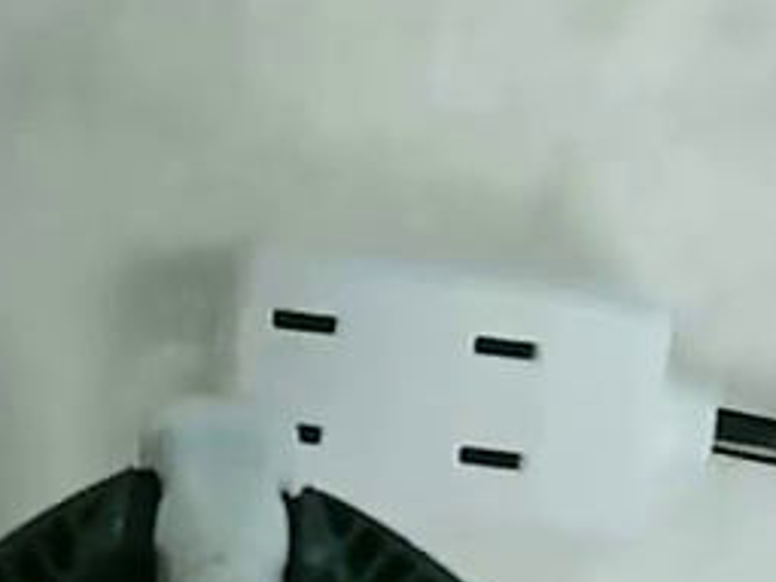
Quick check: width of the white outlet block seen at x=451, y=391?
~3.2 cm
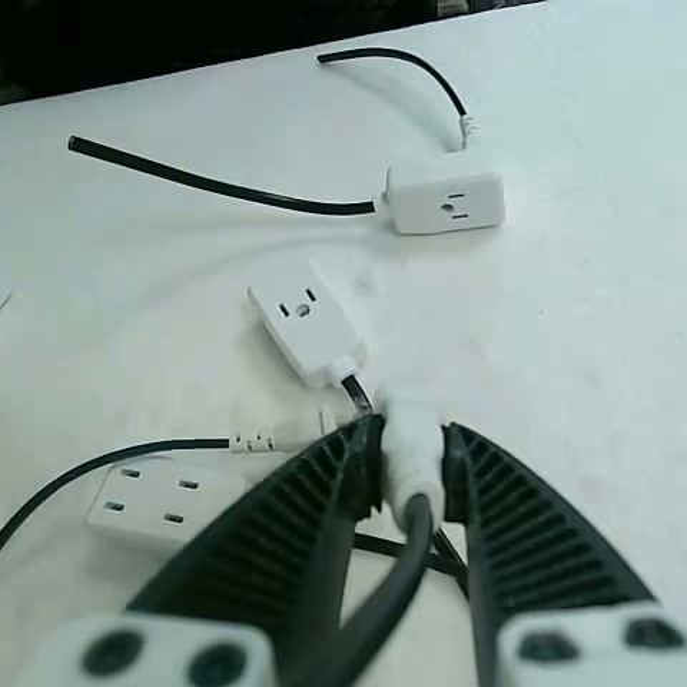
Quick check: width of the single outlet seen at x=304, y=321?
~2.9 cm
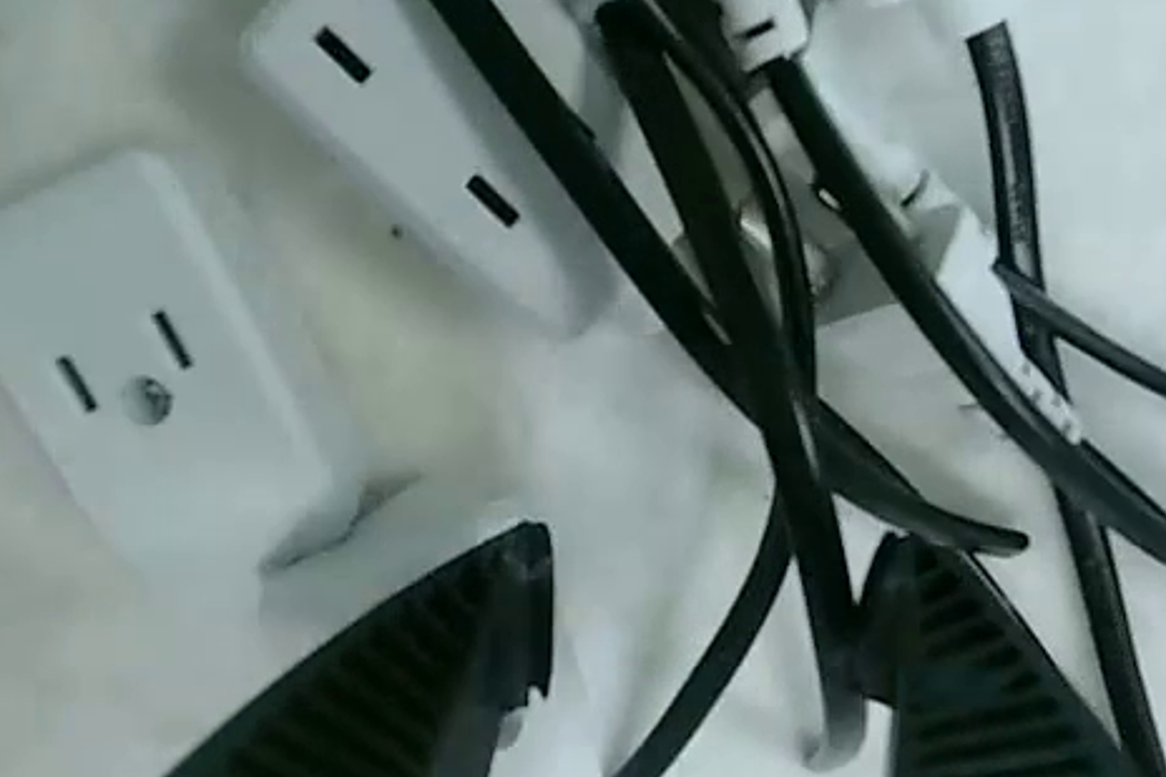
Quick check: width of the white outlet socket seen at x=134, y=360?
~3.2 cm
